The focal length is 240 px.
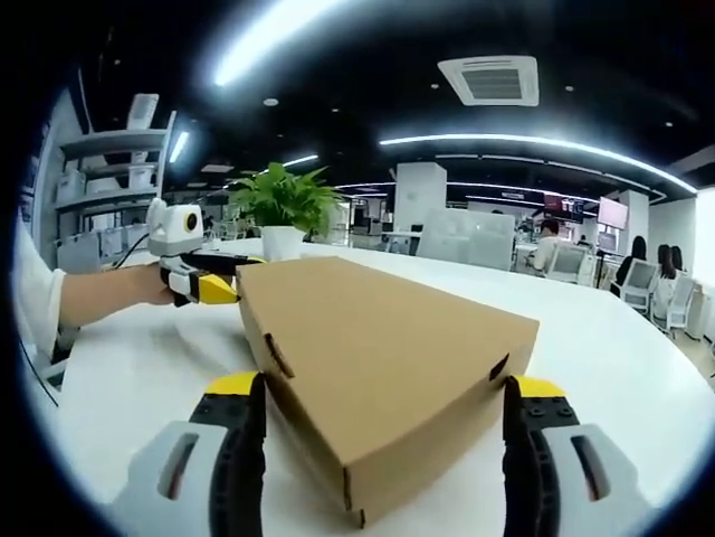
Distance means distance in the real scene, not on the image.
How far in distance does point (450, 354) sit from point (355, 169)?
5.57 meters

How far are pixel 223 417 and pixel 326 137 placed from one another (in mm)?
4538

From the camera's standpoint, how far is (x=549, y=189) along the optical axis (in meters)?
4.28

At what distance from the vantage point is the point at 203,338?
0.841 feet

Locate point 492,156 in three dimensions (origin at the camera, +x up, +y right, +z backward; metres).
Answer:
(2.393, 2.407, -3.971)

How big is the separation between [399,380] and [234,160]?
6030mm

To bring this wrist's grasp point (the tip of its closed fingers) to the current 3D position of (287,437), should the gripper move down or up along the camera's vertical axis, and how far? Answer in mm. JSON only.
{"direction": "down", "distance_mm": 70}

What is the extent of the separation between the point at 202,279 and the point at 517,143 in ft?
14.91

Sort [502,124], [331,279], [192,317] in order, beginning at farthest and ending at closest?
[502,124]
[192,317]
[331,279]

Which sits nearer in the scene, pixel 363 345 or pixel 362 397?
pixel 362 397

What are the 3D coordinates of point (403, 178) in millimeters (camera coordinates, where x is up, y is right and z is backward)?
(2173, 668, -5106)

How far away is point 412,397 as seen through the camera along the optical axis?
74 mm

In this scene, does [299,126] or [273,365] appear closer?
[273,365]

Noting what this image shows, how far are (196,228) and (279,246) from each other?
45.7 centimetres

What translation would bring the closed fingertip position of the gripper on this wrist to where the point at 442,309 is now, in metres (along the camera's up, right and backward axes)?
(0.031, 0.033, -0.020)

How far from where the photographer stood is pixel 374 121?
122.52 inches

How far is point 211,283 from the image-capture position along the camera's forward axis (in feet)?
0.64

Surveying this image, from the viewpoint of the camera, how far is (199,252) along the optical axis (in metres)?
0.27

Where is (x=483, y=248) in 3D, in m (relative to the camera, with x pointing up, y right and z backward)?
(0.104, 0.476, -0.956)

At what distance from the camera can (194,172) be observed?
4.28m

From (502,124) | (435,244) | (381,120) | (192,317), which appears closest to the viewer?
(192,317)

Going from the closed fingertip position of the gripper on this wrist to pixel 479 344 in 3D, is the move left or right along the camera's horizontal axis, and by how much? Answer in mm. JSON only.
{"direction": "right", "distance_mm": 42}

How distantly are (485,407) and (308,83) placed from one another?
3154 millimetres

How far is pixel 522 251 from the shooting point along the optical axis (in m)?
2.54

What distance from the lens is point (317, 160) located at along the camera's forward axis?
4813mm

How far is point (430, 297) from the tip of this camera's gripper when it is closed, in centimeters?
6.5

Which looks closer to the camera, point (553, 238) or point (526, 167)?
point (553, 238)
